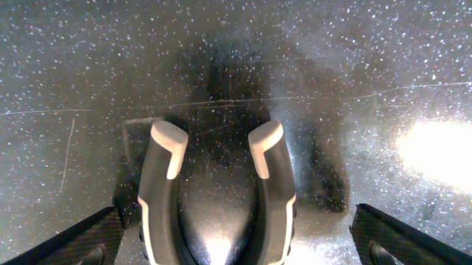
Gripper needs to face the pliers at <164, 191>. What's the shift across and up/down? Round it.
You'd go 2 cm to the left and 2 cm up.
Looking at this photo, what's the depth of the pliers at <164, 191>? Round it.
Estimated at 8 cm.
